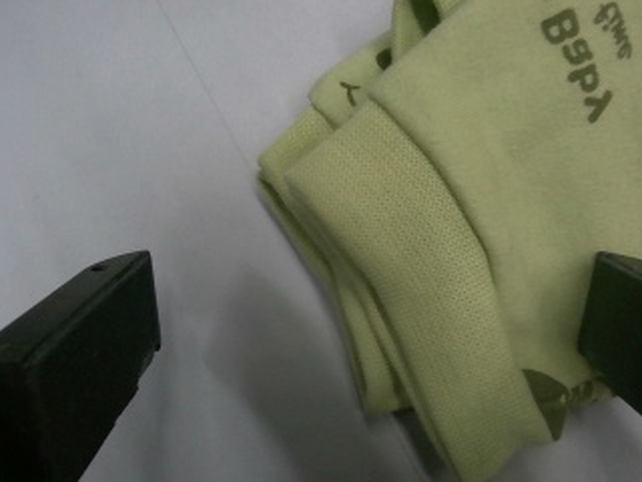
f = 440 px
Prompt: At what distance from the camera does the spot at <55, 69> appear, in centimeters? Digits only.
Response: 13.1

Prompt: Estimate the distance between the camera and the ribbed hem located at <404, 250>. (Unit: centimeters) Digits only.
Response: 7.7

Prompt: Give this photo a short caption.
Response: Folded green garment between gripper fingers

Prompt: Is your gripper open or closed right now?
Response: My gripper is open, with its two dark fingers wide apart.

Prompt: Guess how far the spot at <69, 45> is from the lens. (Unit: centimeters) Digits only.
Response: 13.2

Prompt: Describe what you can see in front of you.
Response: A folded light green garment with a ribbed edge and dark printed lettering lies on a pale, smooth surface. Two dark gripper fingers show at the left and right edges of the view, and the one on the right overlaps the fabric.

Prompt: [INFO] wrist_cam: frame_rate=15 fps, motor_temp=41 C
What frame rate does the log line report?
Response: The log line reports a frame rate of 15 fps.

